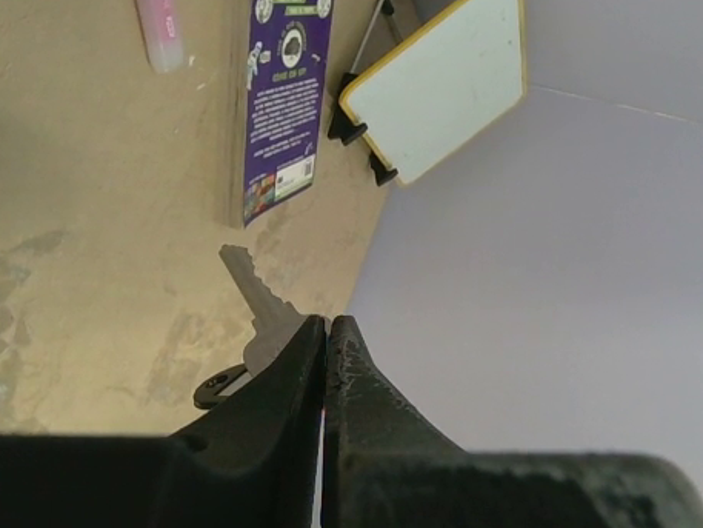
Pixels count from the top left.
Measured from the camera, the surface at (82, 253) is thirty-seven centimetres away.
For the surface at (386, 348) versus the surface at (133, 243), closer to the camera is the surface at (133, 243).
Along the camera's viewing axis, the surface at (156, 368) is forty-eight centimetres out.
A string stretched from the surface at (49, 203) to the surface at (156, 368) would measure nineteen centimetres.
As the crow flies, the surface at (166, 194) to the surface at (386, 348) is fifty centimetres.
